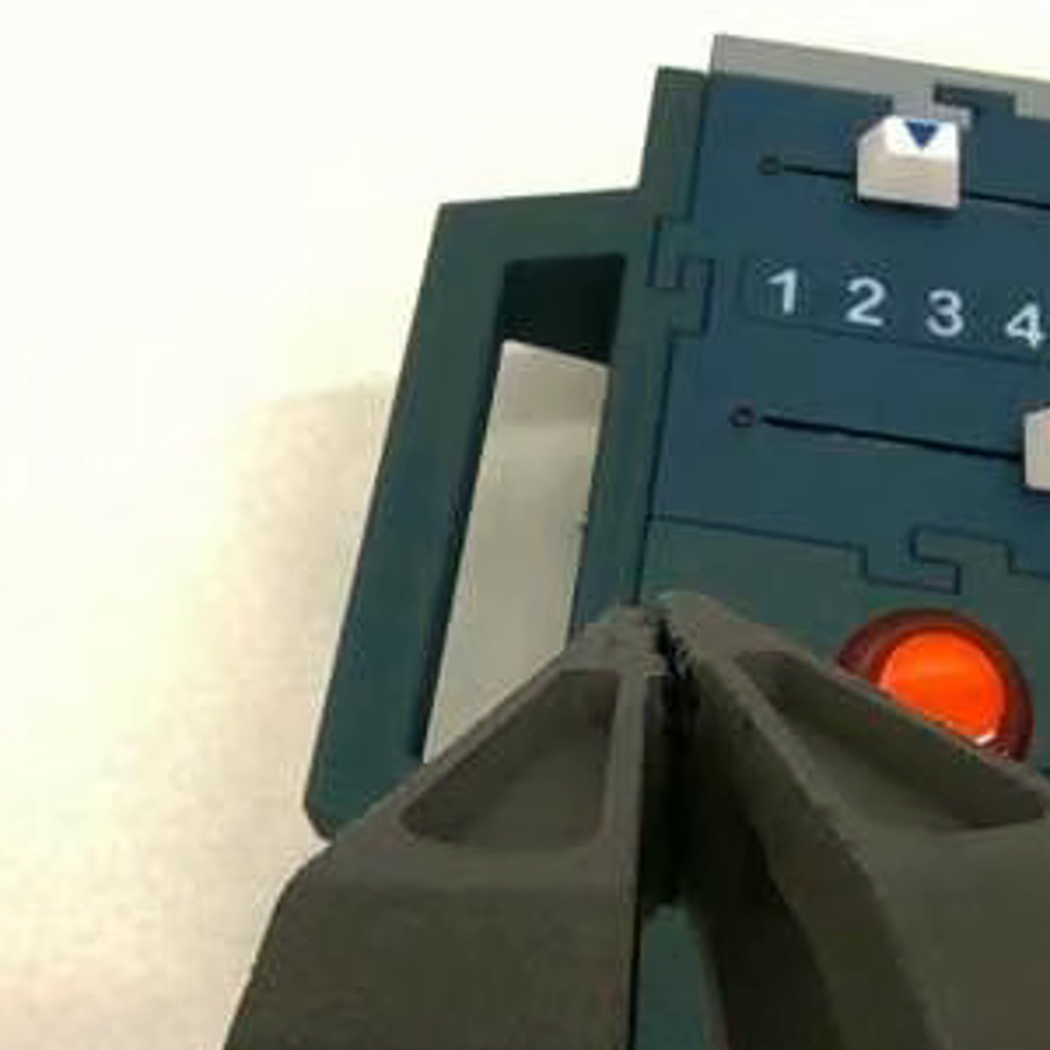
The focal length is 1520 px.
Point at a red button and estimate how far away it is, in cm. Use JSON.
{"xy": [915, 652], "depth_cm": 24.3}
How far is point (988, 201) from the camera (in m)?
0.293
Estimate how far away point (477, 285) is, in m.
0.281
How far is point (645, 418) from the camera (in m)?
0.267
